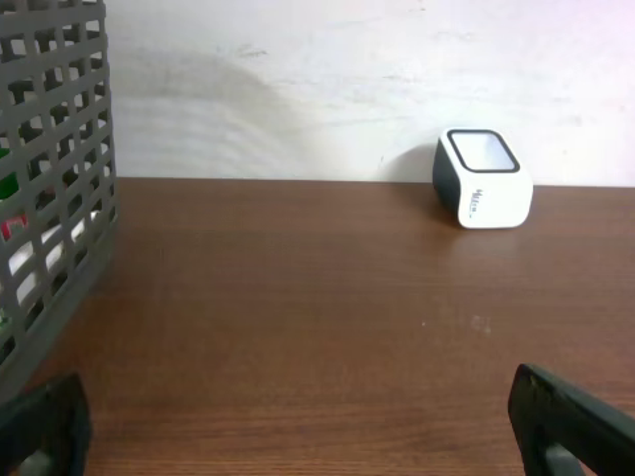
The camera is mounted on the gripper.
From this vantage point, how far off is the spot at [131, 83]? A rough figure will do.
Around 55 centimeters

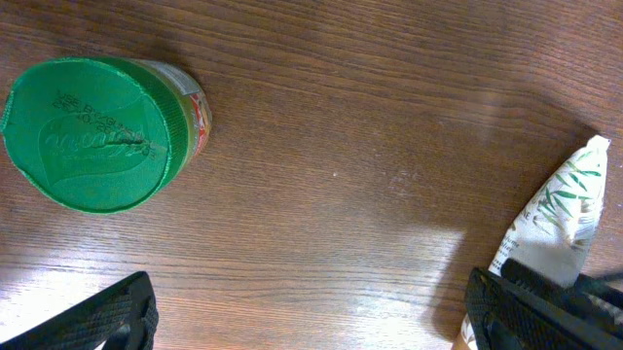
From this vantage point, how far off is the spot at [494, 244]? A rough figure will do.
Around 26 centimeters

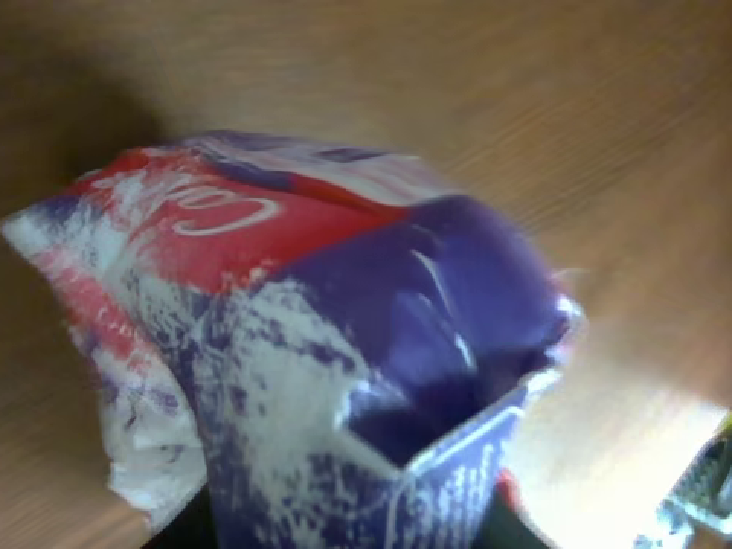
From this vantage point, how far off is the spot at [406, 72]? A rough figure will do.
Around 20 centimeters

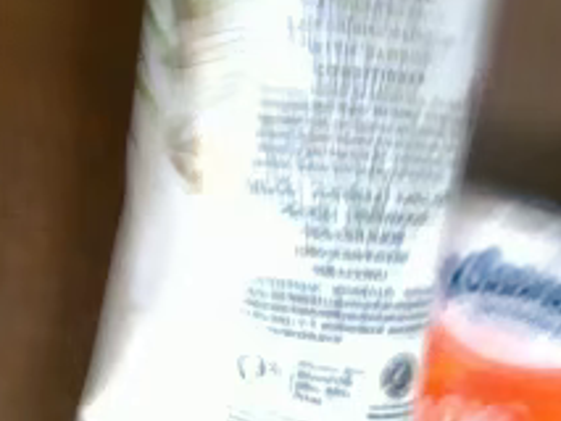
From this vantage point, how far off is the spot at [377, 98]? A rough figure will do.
Around 15 centimeters

